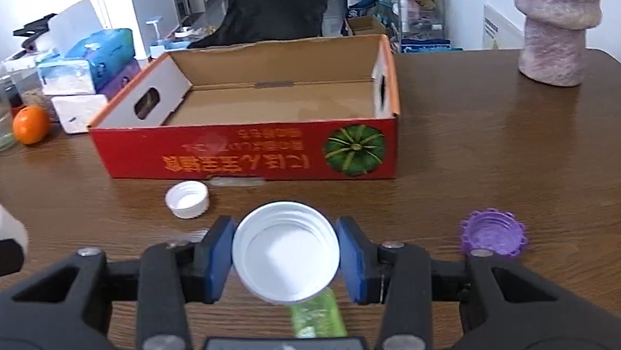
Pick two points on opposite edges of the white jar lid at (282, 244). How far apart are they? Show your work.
Physical span ≈ 3.5 cm
Edges: (267, 203), (303, 300)
Apparent span = √((303 - 267)² + (300 - 203)²) = 103 px
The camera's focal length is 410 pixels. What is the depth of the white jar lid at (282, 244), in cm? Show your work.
Depth = focal length × physical span / apparent span = 410 × 3.5 / 103 = 13.9 cm
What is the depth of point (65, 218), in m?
0.397
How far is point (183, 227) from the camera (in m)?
0.368
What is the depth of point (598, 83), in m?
0.492
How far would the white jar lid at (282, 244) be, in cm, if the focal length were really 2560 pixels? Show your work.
Depth = focal length × physical span / apparent span = 2560 × 3.5 / 103 = 87.0 cm
